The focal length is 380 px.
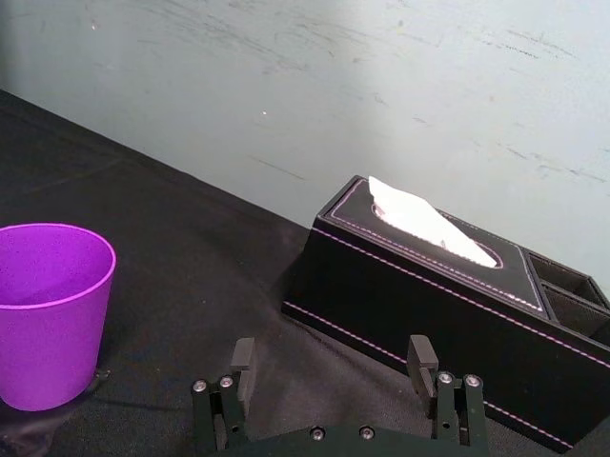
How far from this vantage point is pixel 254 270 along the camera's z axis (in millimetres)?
347

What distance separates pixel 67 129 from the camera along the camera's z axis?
474mm

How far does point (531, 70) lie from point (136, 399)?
0.611 m

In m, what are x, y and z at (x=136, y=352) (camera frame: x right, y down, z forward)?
(-0.110, 0.076, 0.238)

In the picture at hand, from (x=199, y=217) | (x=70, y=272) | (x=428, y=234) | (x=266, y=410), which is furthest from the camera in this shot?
(x=199, y=217)

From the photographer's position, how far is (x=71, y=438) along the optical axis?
0.186 m

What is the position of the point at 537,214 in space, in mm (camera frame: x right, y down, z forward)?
(362, -32, 592)

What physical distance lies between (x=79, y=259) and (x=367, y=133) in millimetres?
517

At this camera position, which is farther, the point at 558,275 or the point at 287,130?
the point at 287,130

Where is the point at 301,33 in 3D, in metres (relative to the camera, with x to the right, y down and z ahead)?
(-0.012, -0.328, 0.608)

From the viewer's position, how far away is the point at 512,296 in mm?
255

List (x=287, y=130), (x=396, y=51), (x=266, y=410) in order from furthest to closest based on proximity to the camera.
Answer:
(x=287, y=130)
(x=396, y=51)
(x=266, y=410)

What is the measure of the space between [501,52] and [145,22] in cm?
61.5

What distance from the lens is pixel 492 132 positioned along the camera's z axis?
0.569m

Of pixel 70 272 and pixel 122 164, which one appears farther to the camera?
pixel 122 164

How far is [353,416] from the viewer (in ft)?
0.811

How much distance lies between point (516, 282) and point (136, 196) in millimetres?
362

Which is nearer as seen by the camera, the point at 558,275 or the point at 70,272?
the point at 70,272

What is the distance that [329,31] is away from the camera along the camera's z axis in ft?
1.947

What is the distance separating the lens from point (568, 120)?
1.742 ft

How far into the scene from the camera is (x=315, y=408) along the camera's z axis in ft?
0.799

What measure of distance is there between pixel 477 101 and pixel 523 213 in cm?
19.4

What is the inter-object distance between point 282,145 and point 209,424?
23.54 inches
